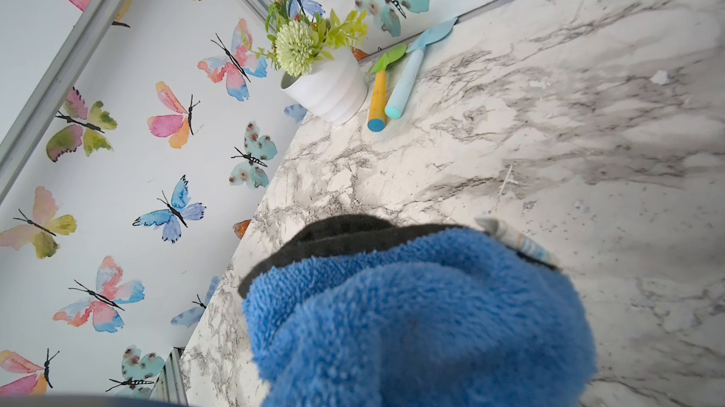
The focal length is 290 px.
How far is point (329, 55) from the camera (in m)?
0.410
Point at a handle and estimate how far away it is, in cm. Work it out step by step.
Location: (398, 100)
Edges: (391, 117), (418, 49)
Size in the image = √((418 − 391)² + (117 − 49)²) = 73 px
Actual size ≈ 10.8 cm
Depth = focal length × actual size / size in the image = 290 × 10.8 / 73 = 42.9 cm
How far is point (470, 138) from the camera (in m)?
0.310
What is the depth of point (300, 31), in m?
0.392
